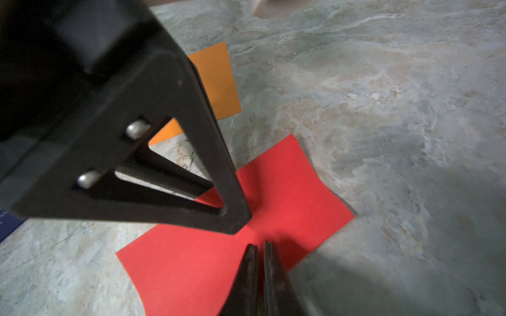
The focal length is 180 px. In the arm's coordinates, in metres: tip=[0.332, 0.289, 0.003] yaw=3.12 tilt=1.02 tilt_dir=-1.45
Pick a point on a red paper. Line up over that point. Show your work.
Red paper: pixel (180, 262)
Where the gripper would land: (258, 257)
Gap right in the image ≈ -0.047 m
Gap up in the image ≈ -0.002 m
Image right, in the arm's axes = (cos(yaw), sin(yaw)) = (cos(3.12), sin(3.12)) = (-1.000, 0.022)
Image up, in the arm's axes = (-sin(yaw), cos(yaw)) = (-0.022, -1.000)
Move = gap right × image right + gap up × image up = -0.047 × (-1.000, 0.022) + (-0.002) × (-0.022, -1.000) = (0.047, 0.001) m
Target = tip + move = (0.332, 0.289) + (0.047, 0.001) = (0.379, 0.290) m
Length of the move = √(0.047² + 0.001²) = 0.047 m
Lined up to begin with (within 0.02 m)? 0.047 ≥ 0.02, so no
